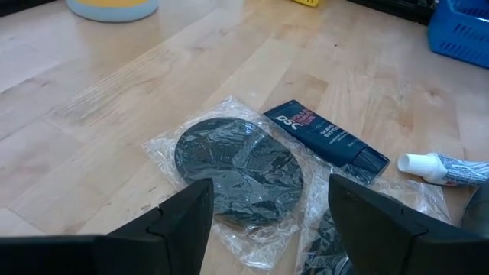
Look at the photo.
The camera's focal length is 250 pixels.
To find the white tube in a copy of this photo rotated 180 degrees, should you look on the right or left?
Left.
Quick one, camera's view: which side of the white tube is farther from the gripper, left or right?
Right.
